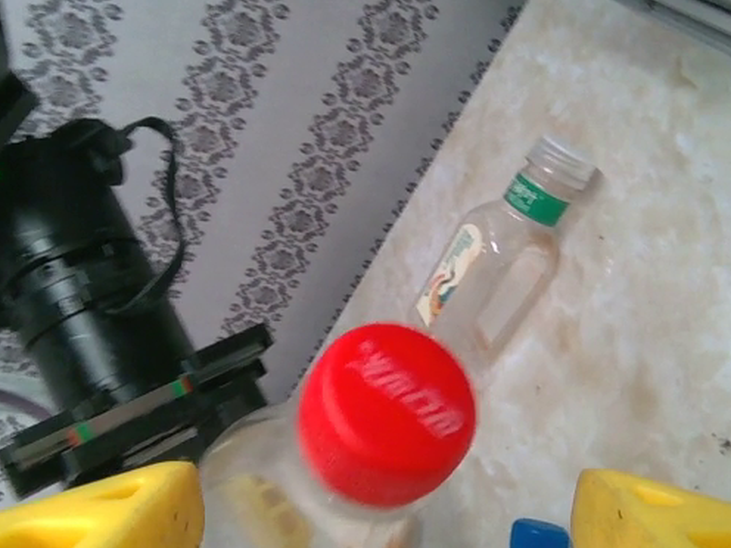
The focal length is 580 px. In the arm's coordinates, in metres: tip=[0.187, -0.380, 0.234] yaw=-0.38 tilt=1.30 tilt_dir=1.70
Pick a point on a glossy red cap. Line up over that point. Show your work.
Glossy red cap: at (386, 414)
Where the gripper would land: (388, 496)
Offset right in the image ≈ 0.007 m
Offset up in the image ≈ 0.012 m
Image right, in the arm's axes = (cos(yaw), sin(yaw)) = (cos(-0.38), sin(-0.38)) = (0.929, -0.371)
Image up, in the arm's axes = (-sin(yaw), cos(yaw)) = (0.371, 0.929)
Move = offset right * image right + offset up * image up = 0.007 * (0.929, -0.371) + 0.012 * (0.371, 0.929) = (0.011, 0.009) m
Goal = tip + move = (0.187, -0.380) + (0.011, 0.009) = (0.198, -0.371) m
Length of the move = sqrt(0.011^2 + 0.009^2) = 0.014 m
Lined up already (within 0.02 m)? 0.014 < 0.02, so yes
